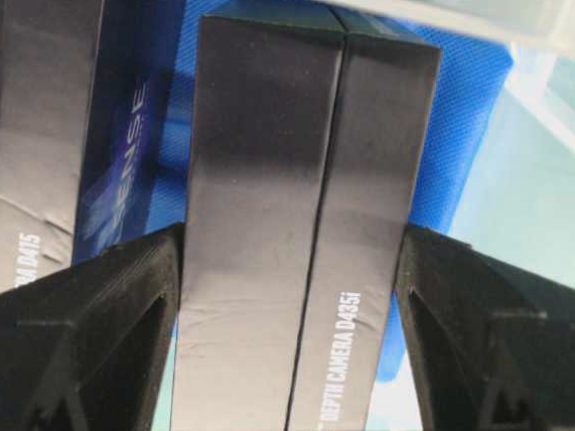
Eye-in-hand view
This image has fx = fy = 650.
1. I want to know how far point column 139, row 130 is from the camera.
0.206m, roughly.
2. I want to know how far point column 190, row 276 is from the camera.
0.145m, roughly.
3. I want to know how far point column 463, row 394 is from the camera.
0.117m, roughly.
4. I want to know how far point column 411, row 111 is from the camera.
0.130m, roughly.
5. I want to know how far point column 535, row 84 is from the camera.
0.195m, roughly.
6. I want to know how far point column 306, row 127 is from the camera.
0.134m, roughly.
